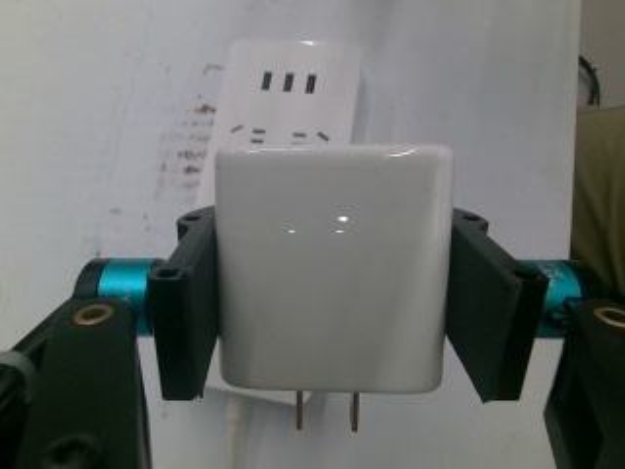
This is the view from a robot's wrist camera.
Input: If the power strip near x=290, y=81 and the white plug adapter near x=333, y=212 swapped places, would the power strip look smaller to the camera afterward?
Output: no
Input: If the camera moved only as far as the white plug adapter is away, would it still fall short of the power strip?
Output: yes
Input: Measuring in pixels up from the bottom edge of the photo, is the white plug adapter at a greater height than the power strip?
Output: no
